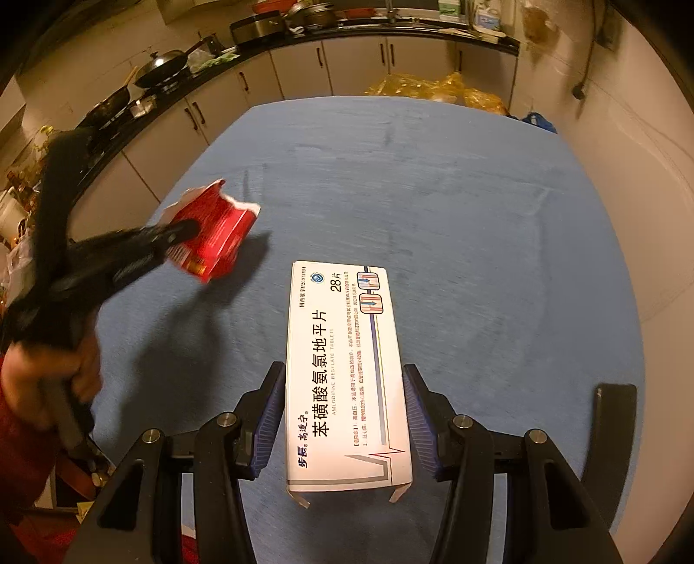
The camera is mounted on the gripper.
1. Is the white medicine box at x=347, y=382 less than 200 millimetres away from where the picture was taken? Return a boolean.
True
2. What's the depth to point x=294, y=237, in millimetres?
Around 266 millimetres
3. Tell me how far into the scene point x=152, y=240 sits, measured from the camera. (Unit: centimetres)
Around 14 centimetres
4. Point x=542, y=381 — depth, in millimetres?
Around 170 millimetres
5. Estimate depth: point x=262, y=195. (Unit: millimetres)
Around 307 millimetres
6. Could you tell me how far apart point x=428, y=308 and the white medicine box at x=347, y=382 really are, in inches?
Around 5 inches
